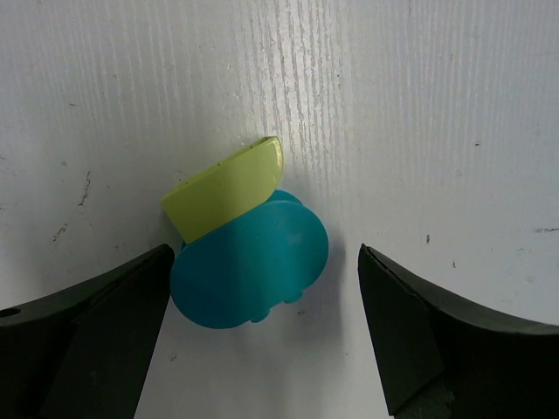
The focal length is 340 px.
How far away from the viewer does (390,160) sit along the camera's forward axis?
16.0 centimetres

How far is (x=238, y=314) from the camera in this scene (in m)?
0.133

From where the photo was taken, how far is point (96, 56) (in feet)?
0.439

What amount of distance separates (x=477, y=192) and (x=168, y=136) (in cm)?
15.0

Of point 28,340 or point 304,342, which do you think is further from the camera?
point 304,342

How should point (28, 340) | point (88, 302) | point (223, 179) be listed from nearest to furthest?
point (28, 340) < point (88, 302) < point (223, 179)

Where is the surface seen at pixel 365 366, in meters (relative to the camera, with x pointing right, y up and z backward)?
(0.046, -0.082, -0.183)

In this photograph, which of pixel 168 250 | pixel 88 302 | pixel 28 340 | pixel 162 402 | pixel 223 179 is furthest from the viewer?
pixel 162 402

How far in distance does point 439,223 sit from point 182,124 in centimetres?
13.2

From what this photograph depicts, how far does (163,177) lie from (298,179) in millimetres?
59

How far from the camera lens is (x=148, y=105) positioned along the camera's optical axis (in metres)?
0.140

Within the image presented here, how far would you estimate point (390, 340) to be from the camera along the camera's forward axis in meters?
0.107

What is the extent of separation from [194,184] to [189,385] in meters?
0.110

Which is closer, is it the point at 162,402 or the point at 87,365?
the point at 87,365

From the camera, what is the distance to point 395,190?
0.164 meters

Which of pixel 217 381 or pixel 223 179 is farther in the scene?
pixel 217 381

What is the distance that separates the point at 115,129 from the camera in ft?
0.461

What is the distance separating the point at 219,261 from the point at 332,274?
0.214ft

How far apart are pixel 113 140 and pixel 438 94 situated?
145 mm

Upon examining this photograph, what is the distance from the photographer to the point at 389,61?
0.151 m

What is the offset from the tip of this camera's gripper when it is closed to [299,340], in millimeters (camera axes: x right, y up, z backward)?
(16, -47, -24)

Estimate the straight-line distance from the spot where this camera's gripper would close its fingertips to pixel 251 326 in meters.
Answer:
0.044

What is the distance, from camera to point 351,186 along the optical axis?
0.526 feet

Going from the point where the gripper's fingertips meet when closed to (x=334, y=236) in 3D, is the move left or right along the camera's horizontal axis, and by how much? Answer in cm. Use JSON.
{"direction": "right", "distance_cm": 3.3}

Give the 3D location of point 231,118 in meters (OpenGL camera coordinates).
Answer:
(-0.020, 0.041, -0.146)

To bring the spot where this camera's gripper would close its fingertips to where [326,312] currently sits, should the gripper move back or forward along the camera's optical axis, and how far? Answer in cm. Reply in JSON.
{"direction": "forward", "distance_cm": 2.3}

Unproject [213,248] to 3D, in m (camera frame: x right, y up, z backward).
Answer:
(-0.024, -0.012, -0.124)
